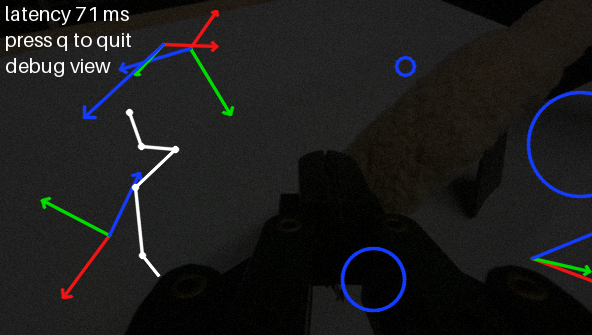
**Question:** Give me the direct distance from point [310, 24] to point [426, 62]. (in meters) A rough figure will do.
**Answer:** 0.16 m.

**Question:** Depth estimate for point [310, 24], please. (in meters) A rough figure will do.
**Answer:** 0.40 m.

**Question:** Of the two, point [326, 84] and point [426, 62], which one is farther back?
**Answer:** Point [426, 62].

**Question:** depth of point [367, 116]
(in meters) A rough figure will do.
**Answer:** 0.28 m.

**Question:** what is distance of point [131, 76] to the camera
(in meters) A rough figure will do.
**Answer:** 0.28 m.

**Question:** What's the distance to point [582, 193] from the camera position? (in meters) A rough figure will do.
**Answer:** 0.24 m.

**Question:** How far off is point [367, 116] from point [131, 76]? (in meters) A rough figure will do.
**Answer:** 0.22 m.

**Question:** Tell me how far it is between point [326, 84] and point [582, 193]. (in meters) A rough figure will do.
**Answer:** 0.23 m.

